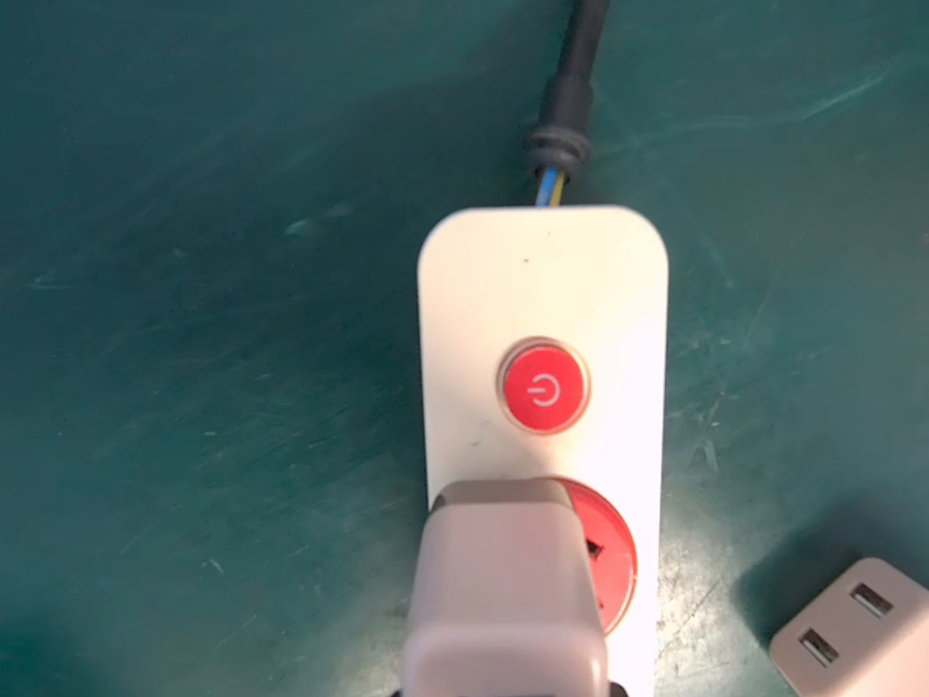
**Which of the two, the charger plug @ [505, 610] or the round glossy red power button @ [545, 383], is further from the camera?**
the round glossy red power button

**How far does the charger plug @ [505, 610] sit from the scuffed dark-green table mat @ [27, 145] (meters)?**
0.126 m

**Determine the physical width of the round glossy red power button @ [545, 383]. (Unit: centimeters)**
1.4 cm

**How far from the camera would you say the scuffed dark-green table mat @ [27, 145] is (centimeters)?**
12.0 cm

